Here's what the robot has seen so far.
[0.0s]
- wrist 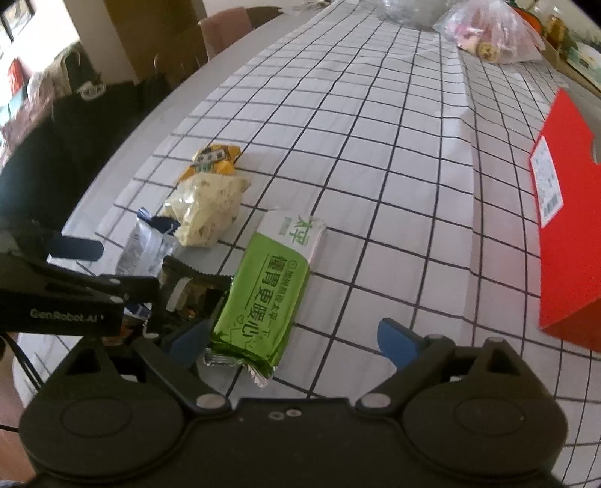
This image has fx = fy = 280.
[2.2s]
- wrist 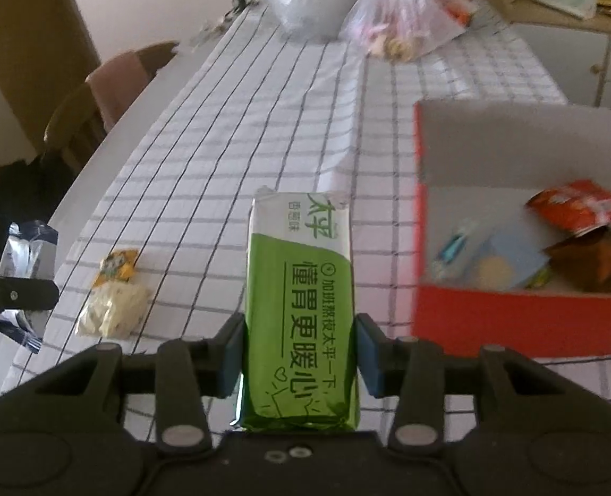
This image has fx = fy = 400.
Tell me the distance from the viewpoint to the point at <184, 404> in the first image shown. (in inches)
2.1 inches
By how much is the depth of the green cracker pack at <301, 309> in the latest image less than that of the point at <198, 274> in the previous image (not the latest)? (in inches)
2.0 inches
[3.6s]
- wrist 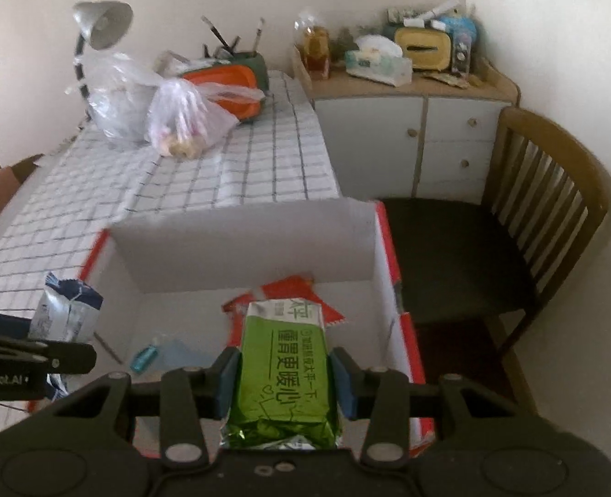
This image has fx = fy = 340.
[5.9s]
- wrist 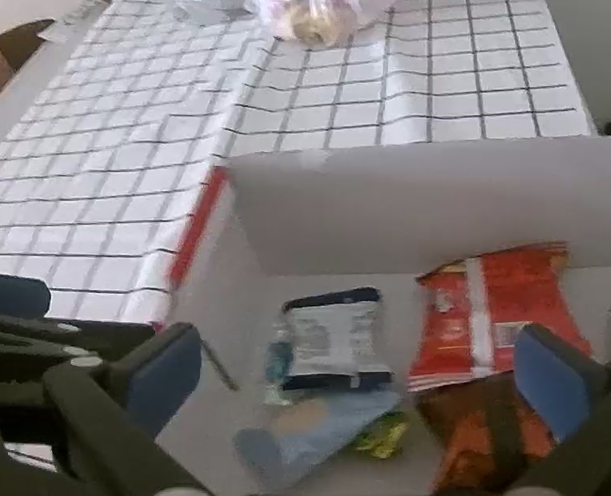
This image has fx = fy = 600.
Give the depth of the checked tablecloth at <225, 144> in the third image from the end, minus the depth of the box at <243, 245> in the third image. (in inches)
8.0 inches
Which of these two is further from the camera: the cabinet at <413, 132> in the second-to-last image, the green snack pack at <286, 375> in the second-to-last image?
the cabinet
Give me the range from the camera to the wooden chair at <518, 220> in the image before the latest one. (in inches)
32.5 inches
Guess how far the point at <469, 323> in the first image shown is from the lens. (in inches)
6.3 inches
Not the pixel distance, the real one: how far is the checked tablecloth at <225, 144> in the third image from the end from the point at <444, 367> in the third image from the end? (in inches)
19.8 inches
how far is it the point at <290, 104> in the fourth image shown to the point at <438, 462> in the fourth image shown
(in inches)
15.4 inches
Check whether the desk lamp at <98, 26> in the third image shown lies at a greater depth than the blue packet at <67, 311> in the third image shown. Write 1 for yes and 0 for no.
1
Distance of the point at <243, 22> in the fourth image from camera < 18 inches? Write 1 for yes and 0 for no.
0
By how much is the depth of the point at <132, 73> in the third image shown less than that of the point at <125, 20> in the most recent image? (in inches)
13.7 inches
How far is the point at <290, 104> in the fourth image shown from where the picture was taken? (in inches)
23.0 inches
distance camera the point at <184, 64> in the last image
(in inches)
27.6 inches
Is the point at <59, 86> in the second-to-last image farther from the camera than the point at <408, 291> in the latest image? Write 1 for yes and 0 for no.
1
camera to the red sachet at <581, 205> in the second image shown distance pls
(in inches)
11.4 inches
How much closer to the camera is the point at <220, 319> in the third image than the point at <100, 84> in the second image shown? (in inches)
18.3 inches
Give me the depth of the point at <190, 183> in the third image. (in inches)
21.5 inches
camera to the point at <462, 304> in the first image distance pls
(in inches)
6.6 inches
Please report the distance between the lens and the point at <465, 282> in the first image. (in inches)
6.8 inches
